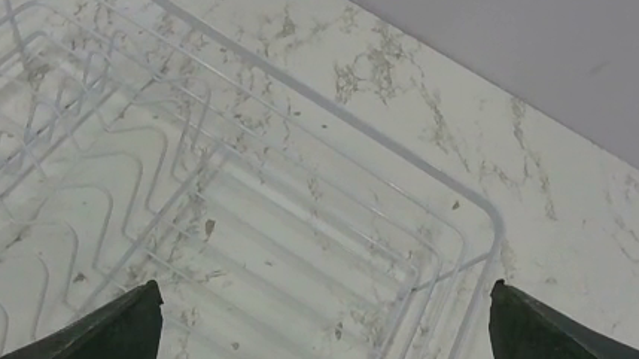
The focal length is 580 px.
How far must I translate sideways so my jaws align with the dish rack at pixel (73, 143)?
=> Around 19.7 centimeters left.
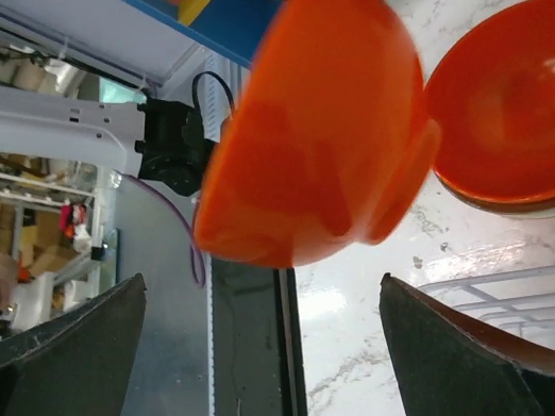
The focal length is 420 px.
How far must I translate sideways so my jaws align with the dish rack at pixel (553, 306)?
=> Around 18.5 centimeters right.
